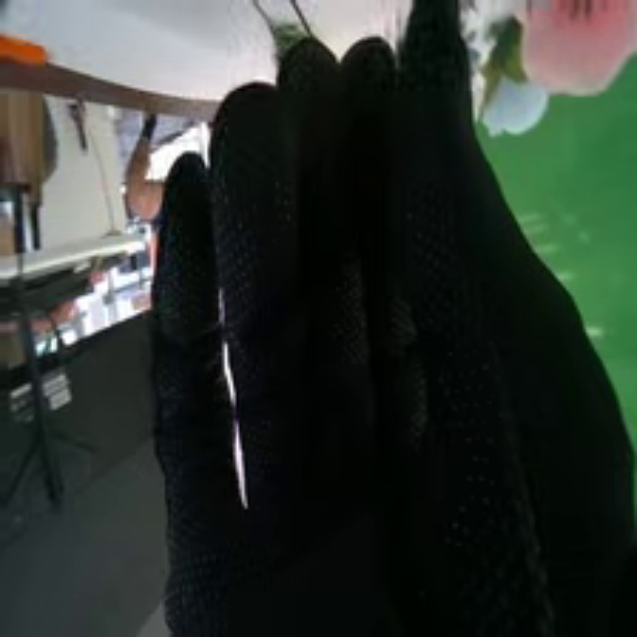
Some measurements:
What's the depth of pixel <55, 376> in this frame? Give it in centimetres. Estimated at 64.3 cm.
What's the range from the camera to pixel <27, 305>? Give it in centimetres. Estimated at 57.1 cm.
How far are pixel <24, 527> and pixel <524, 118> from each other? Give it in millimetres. Somewhere around 840 mm.
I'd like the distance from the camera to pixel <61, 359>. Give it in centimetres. 64.5 cm from the camera.
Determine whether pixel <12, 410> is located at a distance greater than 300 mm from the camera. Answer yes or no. Yes.
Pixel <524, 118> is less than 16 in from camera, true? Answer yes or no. Yes.
